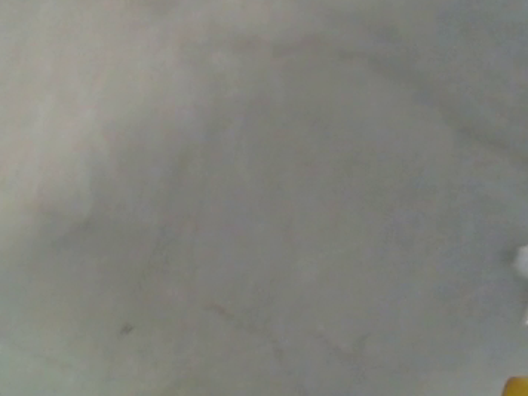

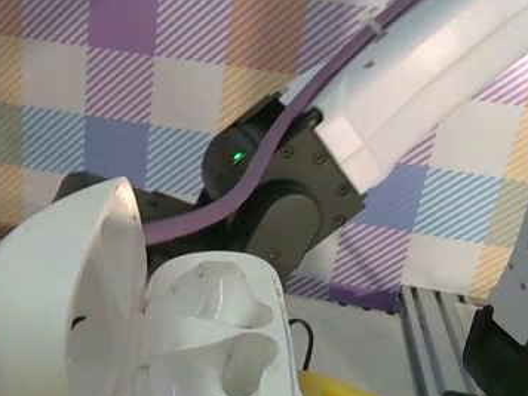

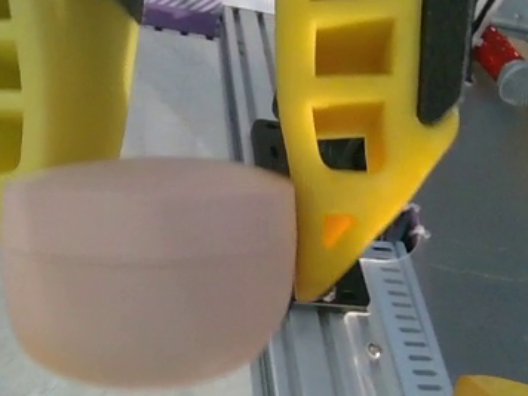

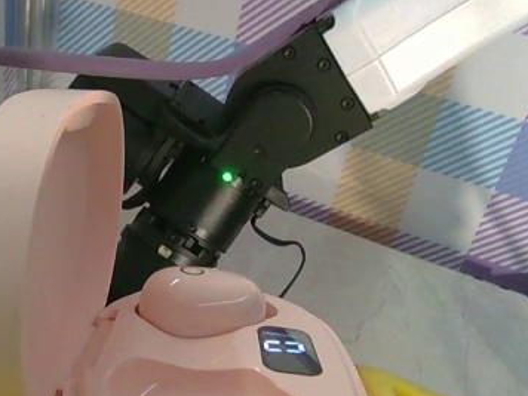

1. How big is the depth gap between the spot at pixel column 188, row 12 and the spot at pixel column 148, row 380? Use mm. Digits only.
671
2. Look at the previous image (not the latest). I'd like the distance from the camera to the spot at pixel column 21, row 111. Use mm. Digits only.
87
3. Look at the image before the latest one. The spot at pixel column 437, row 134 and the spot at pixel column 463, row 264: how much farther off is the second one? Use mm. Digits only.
423
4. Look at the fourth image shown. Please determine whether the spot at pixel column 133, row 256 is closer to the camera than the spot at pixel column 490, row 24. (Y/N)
N
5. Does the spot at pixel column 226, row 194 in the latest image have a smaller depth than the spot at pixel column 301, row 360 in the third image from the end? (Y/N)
Y
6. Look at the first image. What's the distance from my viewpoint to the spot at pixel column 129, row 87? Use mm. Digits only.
221
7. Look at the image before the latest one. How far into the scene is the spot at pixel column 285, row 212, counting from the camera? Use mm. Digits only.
76
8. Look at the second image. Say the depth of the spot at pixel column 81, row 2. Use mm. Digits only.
696
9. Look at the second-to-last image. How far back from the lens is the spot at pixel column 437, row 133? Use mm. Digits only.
83
